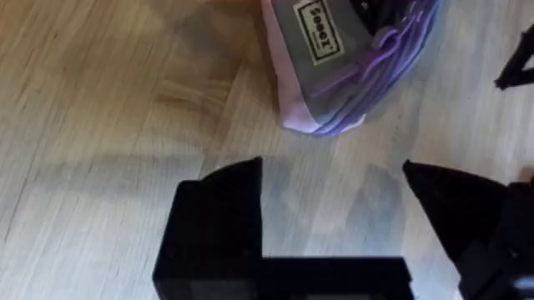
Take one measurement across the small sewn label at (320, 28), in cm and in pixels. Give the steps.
Physical span ≈ 1.9 cm
Edges: (304, 35), (334, 24)
Span in the image = √((334 - 304)² + (35 - 24)²) = 32 px
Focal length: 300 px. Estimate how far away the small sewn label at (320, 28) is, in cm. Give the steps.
Distance from the camera = focal length · physical span / span in the image = 300 · 1.9 / 32 = 17.8 cm
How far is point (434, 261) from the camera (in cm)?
25.2
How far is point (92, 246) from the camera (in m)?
0.19
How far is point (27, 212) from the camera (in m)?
0.18
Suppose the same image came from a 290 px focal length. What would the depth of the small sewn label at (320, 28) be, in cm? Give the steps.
Distance from the camera = focal length · physical span / span in the image = 290 · 1.9 / 32 = 17.2 cm
